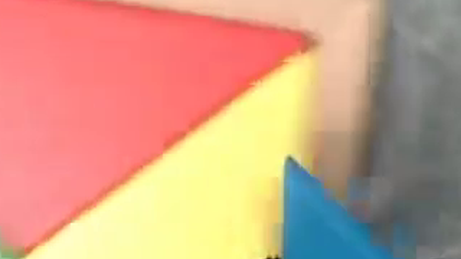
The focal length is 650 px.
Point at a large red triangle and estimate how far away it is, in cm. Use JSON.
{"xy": [33, 98], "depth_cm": 11.5}
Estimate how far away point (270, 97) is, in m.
0.12
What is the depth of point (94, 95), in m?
0.12
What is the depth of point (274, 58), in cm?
11.3
